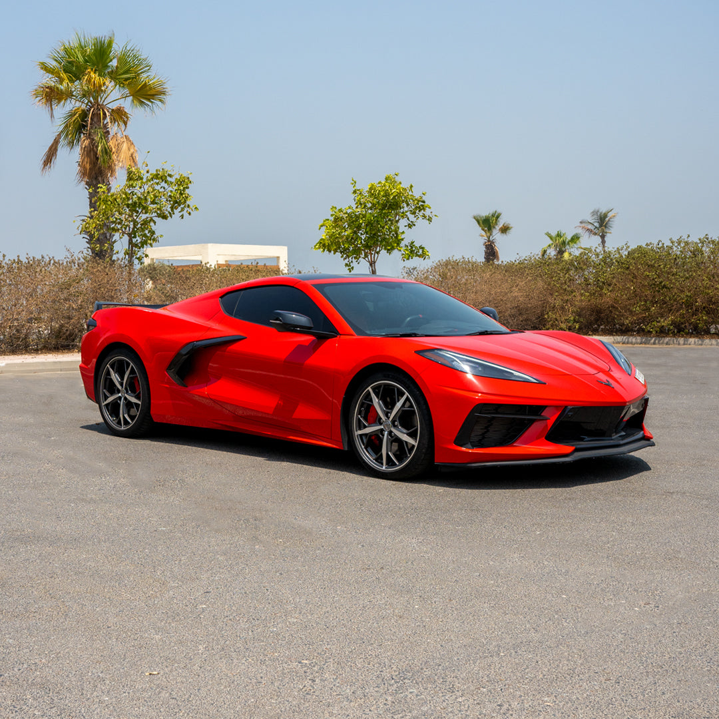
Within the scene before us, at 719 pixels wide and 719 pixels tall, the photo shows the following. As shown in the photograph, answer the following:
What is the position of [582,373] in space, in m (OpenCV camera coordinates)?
(1.50, 0.09, 5.96)

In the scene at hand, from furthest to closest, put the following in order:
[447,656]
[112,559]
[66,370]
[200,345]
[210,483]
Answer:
[66,370] > [200,345] > [210,483] > [112,559] > [447,656]

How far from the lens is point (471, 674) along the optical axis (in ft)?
9.65

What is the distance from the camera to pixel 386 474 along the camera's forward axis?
19.5 ft

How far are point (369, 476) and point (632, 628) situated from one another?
292 cm

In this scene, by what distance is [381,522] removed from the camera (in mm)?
4891

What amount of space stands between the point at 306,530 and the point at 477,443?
1444 mm

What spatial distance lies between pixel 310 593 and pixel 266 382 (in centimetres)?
306

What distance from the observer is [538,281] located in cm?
2573

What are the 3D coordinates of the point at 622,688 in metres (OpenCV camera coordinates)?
(0.84, 1.05, 2.83)

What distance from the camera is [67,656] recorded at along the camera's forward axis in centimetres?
310

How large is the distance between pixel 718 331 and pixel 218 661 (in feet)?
72.9

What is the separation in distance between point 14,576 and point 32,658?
97 centimetres

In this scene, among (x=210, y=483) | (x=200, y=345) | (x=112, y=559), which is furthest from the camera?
(x=200, y=345)

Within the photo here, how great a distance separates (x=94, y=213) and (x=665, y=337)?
15363 millimetres

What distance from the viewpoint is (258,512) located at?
5105 millimetres

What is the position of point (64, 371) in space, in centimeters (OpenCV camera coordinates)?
(-498, 21, 1496)

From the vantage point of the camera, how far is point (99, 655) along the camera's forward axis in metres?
3.10

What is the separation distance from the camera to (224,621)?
3418mm

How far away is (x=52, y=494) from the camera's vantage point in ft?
18.3

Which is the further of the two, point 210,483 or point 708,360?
point 708,360

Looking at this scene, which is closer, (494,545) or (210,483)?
(494,545)

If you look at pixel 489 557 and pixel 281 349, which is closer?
pixel 489 557
